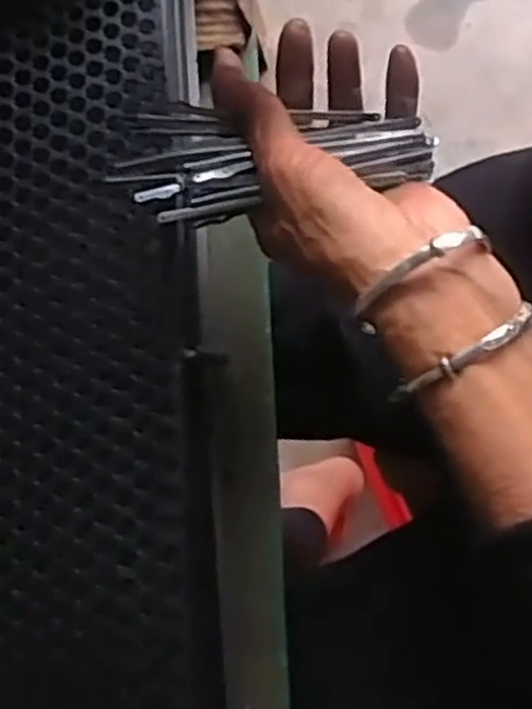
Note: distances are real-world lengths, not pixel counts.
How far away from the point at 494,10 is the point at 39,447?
0.89 m

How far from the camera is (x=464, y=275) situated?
28.4 cm

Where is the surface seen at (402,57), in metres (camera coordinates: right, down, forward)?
(0.062, -0.135, 0.355)

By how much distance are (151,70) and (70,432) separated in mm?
168

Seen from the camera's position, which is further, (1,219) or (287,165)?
(1,219)

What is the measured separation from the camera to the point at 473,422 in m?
0.28

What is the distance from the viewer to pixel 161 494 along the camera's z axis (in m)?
0.37

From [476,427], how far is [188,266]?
15.2 centimetres

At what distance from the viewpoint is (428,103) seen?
1012 mm

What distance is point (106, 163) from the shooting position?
37.2 centimetres

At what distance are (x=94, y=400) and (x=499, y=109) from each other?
0.82 m

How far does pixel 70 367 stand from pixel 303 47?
0.585 ft

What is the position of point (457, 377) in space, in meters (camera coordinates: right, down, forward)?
(0.064, 0.006, 0.280)

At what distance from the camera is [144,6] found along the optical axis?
1.222 feet

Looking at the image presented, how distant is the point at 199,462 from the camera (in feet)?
1.21

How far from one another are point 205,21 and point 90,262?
17.1cm

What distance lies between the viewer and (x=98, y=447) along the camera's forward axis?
374mm

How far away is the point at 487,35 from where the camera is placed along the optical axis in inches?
39.55

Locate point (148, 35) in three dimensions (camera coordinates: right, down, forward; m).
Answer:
(-0.057, -0.153, 0.374)

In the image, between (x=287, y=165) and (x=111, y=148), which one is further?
(x=111, y=148)
